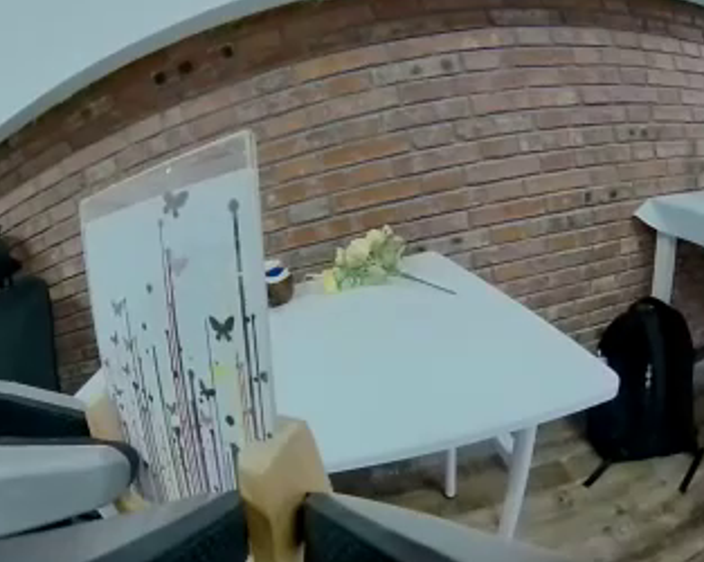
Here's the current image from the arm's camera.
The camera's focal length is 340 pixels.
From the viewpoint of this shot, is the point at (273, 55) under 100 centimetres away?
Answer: Yes.
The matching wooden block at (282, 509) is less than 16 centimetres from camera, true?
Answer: Yes.
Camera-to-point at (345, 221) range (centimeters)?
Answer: 92.6 centimetres.
